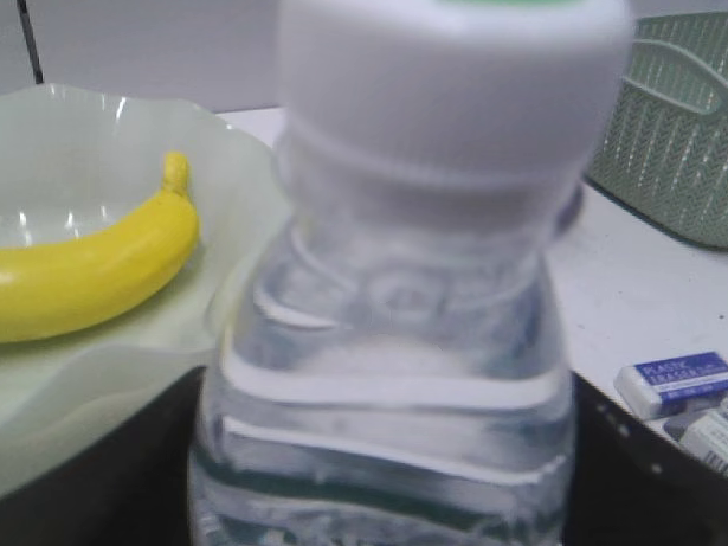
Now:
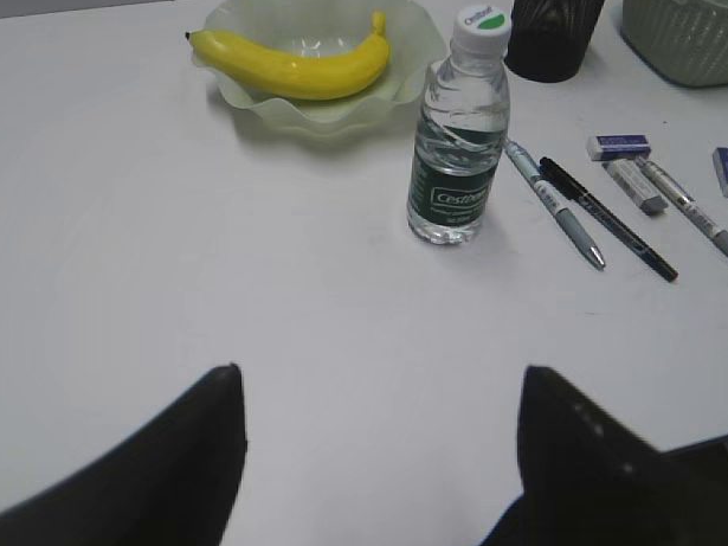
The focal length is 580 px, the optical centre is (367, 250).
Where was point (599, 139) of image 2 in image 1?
[642, 371]
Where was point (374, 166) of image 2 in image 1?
hidden
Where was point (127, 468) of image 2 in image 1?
on the gripper
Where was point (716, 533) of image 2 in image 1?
on the gripper
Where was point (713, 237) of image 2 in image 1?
out of view
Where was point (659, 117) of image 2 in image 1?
[709, 307]
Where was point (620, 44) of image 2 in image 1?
[586, 189]
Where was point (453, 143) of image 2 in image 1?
out of view
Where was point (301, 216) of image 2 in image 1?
out of view
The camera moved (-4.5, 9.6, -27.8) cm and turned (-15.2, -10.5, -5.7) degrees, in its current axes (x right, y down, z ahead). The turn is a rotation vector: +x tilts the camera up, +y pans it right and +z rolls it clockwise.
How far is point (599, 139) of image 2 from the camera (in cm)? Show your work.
In image 1: (642, 371)
Lens distortion: small
With the camera's turn undone = (642, 371) rotated by (15.2, 10.5, 5.7) degrees = (769, 254)
Disparity in x = 769 - 599 = 170 px
Pixels from centre = 769 - 367 = 402 px
Depth = (focal length × move right - pixels from centre × move ahead) / disparity = (580 × (-4.5) - 402 × (-27.8)) / 170 = (-2610 - (-11175.6)) / 170 = 8565.6 / 170 = 50.4 cm
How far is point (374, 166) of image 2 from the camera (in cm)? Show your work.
In image 1: hidden, so can't triangulate
Estimated depth ≈ 48.9 cm
